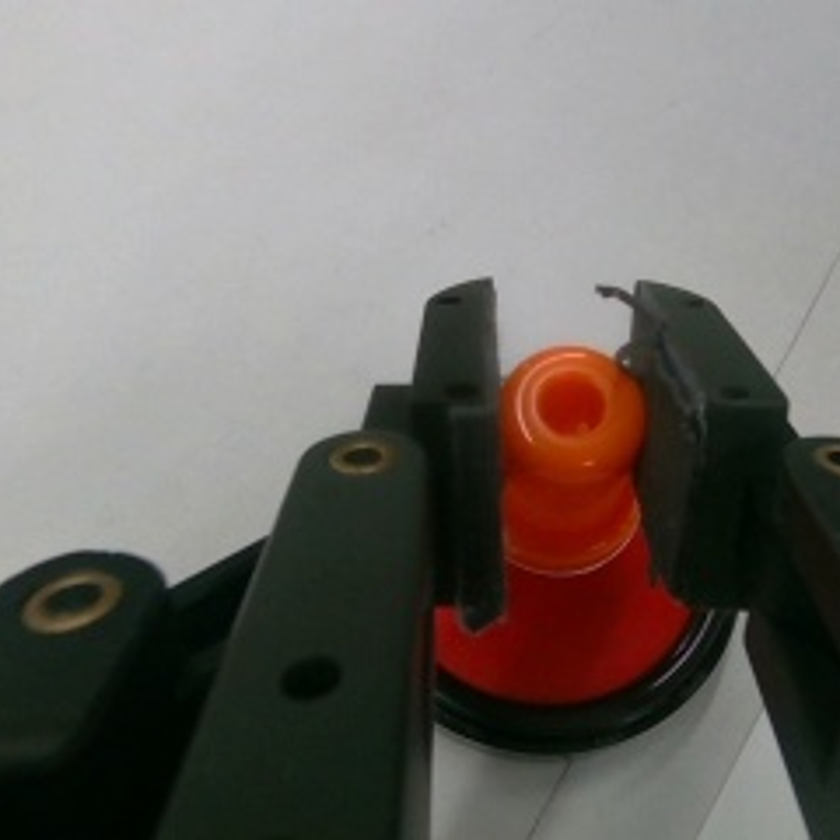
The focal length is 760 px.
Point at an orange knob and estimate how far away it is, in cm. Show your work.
Location: (568, 397)
Edge pixels: (572, 348), (572, 572)
Size in the image = 572 − 348 = 224 px
True size ≈ 3.1 cm
Distance = focal length × true size / size in the image = 760 × 3.1 / 224 = 10.5 cm
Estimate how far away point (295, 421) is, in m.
0.155
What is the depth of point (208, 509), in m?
0.145
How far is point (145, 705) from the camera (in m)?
0.055
